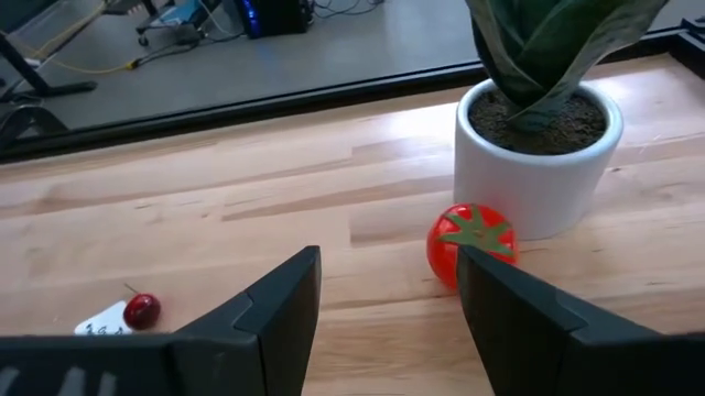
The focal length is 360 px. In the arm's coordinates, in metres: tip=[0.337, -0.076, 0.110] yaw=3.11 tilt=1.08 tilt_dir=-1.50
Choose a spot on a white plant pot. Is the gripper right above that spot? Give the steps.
White plant pot: at (535, 165)
Where the gripper would land: (420, 373)
Error right in the picture ~ 0.076 m
Error up in the picture ~ 0.085 m
Picture right, in the arm's axes = (cos(yaw), sin(yaw)) = (cos(3.11), sin(3.11)) = (-1.000, 0.032)
Picture up, in the arm's axes = (-sin(yaw), cos(yaw)) = (-0.032, -1.000)
Move = error right * picture right + error up * picture up = 0.076 * (-1.000, 0.032) + 0.085 * (-0.032, -1.000) = (-0.079, -0.083) m
New position = tip + move = (0.337, -0.076) + (-0.079, -0.083) = (0.258, -0.159) m
Length of the move = sqrt((-0.079)**2 + (-0.083)**2) = 0.115 m
Lined up (within 0.02 m)? 0.115 >= 0.02, so no
